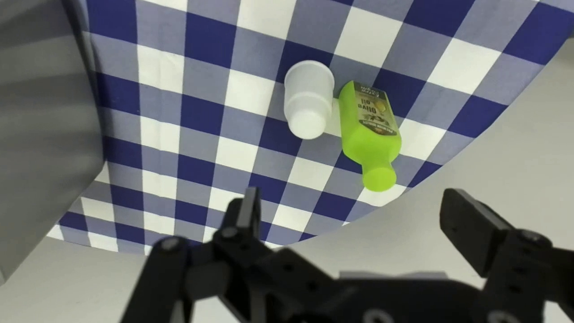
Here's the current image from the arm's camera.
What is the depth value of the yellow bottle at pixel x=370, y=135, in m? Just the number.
0.221
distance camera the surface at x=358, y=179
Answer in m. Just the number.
0.372
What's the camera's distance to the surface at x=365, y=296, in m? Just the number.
0.080
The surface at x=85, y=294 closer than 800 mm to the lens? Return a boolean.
true
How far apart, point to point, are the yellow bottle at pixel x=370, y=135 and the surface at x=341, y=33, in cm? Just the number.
10.4
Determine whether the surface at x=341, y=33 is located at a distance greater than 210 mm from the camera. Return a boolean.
true
